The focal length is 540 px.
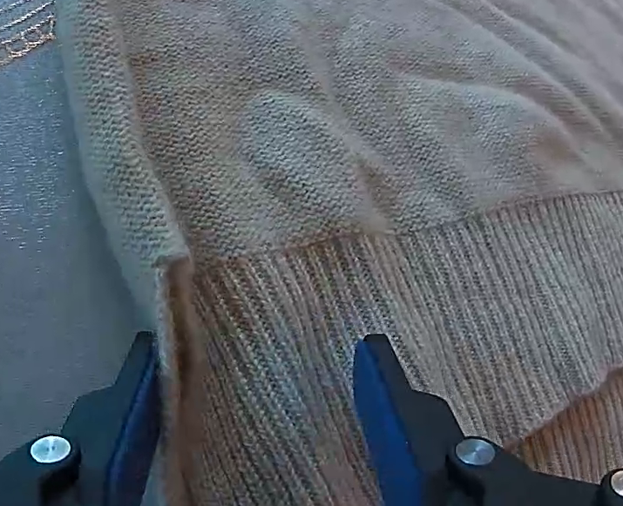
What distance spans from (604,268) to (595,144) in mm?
67

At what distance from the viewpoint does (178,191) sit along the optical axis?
0.471ft

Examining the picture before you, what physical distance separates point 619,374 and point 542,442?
5.4cm

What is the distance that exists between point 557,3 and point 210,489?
309mm

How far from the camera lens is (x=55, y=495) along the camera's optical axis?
0.068 m

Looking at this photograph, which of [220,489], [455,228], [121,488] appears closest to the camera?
[121,488]

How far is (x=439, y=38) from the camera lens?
0.211 metres

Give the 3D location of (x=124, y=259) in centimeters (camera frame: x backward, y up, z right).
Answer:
(-12.5, -0.2, -4.5)

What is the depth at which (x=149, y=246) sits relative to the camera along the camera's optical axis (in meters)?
0.121

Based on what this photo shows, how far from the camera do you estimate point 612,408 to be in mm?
181

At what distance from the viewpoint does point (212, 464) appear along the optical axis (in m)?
0.121

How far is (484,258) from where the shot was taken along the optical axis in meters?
0.175

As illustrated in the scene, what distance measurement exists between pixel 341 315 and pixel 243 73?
8.4 cm

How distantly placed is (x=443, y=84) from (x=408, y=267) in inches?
3.28

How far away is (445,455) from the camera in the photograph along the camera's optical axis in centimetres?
8.2

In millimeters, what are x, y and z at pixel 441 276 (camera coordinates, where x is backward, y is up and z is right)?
(-166, -8, 41)

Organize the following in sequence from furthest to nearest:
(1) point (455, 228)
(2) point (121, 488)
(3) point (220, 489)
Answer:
(1) point (455, 228)
(3) point (220, 489)
(2) point (121, 488)

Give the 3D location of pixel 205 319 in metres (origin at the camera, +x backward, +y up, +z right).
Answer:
(-0.133, -0.017, -0.027)

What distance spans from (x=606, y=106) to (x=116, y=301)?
0.252 meters

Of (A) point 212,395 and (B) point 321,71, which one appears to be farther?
(B) point 321,71

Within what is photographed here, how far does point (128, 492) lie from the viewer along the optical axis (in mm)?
78

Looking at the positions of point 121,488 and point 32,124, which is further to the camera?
point 32,124

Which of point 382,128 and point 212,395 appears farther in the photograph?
point 382,128
